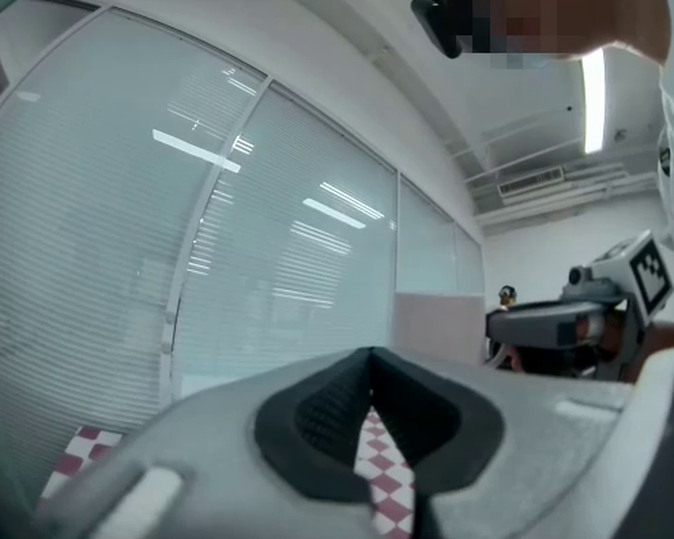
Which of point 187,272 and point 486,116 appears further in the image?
point 486,116

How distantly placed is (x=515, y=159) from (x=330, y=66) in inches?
117.77

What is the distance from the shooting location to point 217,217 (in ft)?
2.463

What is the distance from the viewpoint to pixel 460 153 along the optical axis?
241.2 cm

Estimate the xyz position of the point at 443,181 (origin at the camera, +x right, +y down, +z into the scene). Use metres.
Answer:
(1.330, -1.099, 2.231)

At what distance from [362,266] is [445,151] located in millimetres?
2569

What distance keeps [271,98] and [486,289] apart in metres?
3.638

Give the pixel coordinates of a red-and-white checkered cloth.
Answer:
[387, 475]

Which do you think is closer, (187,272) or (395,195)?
(187,272)

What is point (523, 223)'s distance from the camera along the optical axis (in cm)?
258.2

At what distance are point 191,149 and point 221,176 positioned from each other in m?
0.178

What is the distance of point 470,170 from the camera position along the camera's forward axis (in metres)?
2.759

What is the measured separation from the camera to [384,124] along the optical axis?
5.236 ft

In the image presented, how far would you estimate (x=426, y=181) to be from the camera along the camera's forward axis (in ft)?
6.402

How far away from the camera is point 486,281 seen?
2.857m

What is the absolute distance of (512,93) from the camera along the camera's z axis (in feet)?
4.496

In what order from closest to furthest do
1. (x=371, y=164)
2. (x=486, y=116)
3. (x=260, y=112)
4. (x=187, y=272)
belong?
(x=187, y=272)
(x=260, y=112)
(x=371, y=164)
(x=486, y=116)

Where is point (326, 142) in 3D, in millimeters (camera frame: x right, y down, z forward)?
(-82, -802, 1157)
